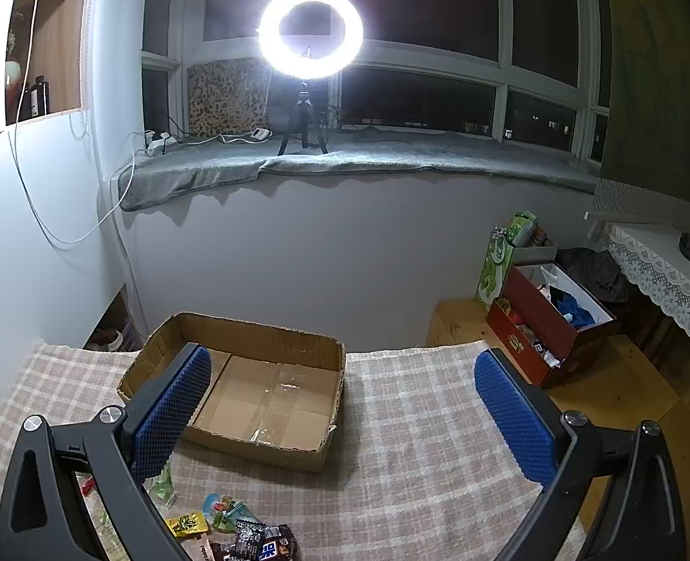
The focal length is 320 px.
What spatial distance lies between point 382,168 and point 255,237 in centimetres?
36.1

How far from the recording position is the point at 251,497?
10.65 inches

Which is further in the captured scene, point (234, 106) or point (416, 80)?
point (416, 80)

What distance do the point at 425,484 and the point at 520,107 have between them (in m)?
1.82

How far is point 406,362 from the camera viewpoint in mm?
450

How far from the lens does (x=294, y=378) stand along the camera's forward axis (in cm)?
41.0

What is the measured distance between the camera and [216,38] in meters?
1.04

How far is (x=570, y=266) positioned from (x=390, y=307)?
0.60m

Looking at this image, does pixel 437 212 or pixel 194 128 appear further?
pixel 194 128

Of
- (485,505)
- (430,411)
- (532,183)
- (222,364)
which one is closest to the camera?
(485,505)

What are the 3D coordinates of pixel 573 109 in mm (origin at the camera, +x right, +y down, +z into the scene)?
(1438, -1026, 1393)

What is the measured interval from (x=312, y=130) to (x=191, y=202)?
0.42m

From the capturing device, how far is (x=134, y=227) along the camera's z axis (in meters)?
0.72

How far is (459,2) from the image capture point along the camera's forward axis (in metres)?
1.06

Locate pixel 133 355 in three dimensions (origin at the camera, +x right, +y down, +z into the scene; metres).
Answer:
(-0.330, 0.124, 0.413)

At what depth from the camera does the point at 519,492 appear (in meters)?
0.26

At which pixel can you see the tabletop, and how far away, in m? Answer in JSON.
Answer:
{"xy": [417, 448], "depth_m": 0.331}

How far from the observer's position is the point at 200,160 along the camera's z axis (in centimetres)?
71.9
